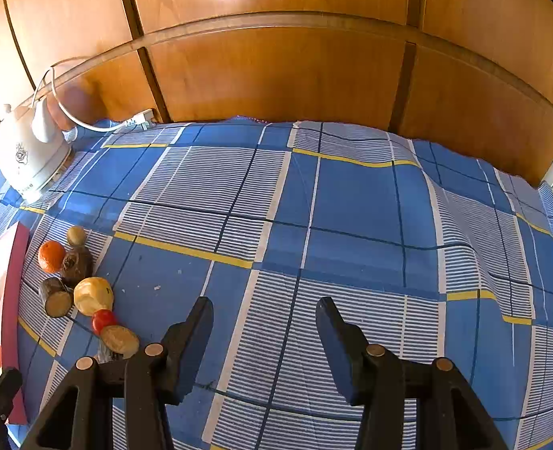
What's the depth to the spot at pixel x=277, y=122?
1) 21.3 centimetres 2) 35.9 centimetres
2
Depth order question: does the spot at pixel x=272, y=47 come after the spot at pixel x=475, y=216 going away from the camera?
1) Yes 2) No
1
The spot at pixel x=299, y=124 — depth?
1) 32.2 centimetres 2) 18.0 centimetres
1
Which one is farther, camera-wise: the spot at pixel x=445, y=381 or the spot at pixel x=271, y=377?
1) the spot at pixel x=445, y=381 2) the spot at pixel x=271, y=377
2
If you measured straight from the spot at pixel x=249, y=220 to the spot at pixel x=272, y=47 with a ruler, what would you get?
1) 23.5 centimetres 2) 47.7 centimetres
1
If you measured straight from the spot at pixel x=475, y=216 to the spot at pixel x=299, y=124 with a ruler, what would you get?
1) 123.0 centimetres 2) 73.5 centimetres 3) 26.3 centimetres 4) 43.9 centimetres
3
what is distance of the spot at pixel x=249, y=220 to the camera
1) 11.5 centimetres 2) 47.3 centimetres 3) 5.6 centimetres 4) 23.3 centimetres
4
